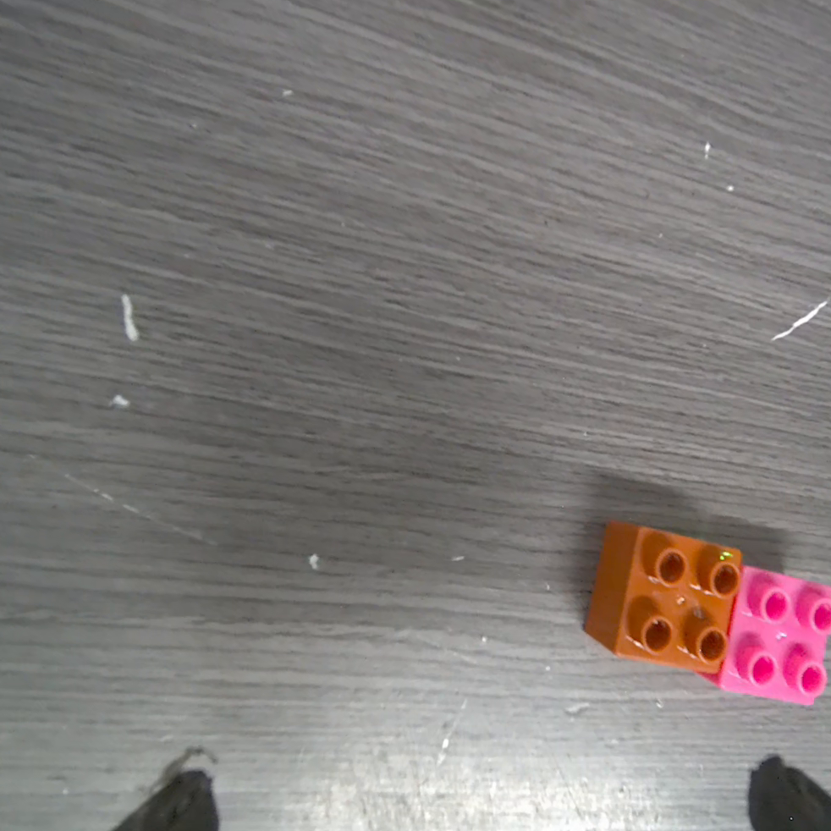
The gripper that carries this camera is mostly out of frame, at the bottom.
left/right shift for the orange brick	right: 4.8 cm
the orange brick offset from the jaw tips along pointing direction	5.5 cm
